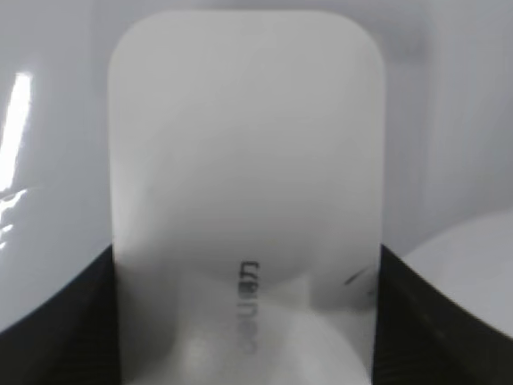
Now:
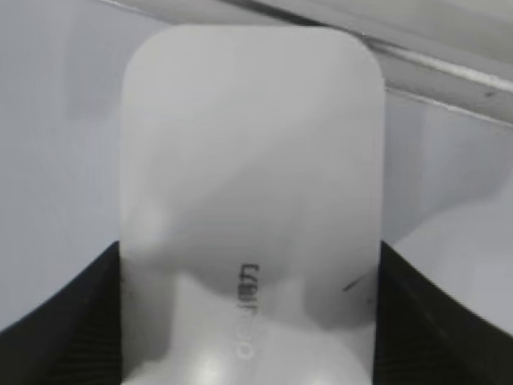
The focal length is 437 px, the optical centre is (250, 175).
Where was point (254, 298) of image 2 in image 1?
moved
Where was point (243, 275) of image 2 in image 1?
moved
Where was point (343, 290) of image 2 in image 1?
moved
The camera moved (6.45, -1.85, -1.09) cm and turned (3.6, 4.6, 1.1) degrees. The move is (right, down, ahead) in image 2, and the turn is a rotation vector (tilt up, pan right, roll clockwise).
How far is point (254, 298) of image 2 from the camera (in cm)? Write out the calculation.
In image 1: it moved, so can't triangulate
Estimated depth ≈ 10.0 cm
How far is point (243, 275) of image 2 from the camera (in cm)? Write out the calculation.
In image 1: it moved, so can't triangulate
Estimated depth ≈ 10.0 cm
